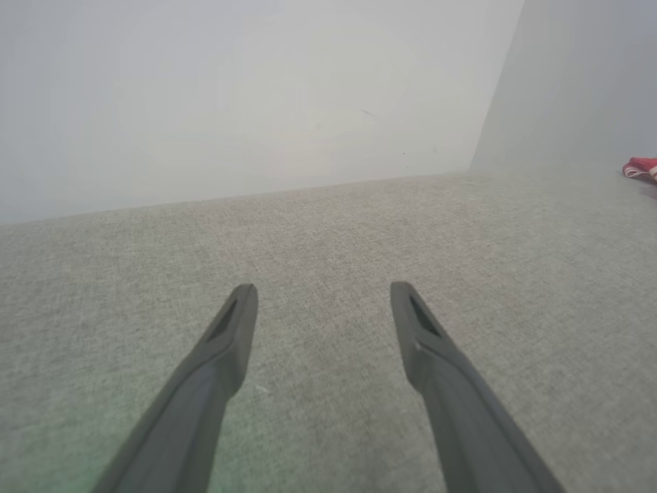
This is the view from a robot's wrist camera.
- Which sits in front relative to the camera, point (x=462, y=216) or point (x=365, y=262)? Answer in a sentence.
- It's point (x=365, y=262).
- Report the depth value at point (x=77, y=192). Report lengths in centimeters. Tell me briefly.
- 36.7 centimetres.
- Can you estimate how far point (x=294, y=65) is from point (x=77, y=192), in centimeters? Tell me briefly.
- Straight line: 29.3 centimetres.
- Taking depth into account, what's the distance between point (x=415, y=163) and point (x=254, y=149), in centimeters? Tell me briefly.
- About 30.1 centimetres.
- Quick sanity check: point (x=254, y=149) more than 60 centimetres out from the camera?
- No
